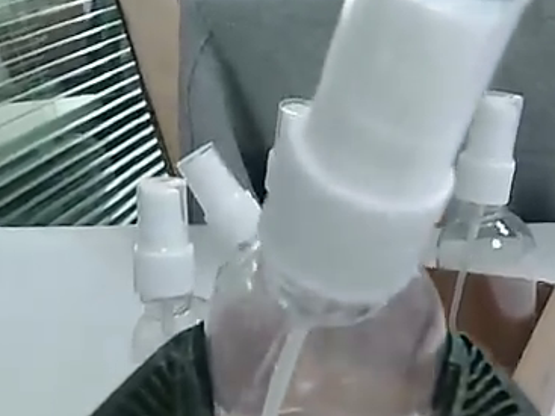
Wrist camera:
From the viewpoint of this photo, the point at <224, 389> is 12 cm away.
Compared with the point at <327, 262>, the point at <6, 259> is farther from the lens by 51 cm.
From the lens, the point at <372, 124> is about 9 cm away.
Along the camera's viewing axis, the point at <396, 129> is 8 cm out.
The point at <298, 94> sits 51 cm from the camera.
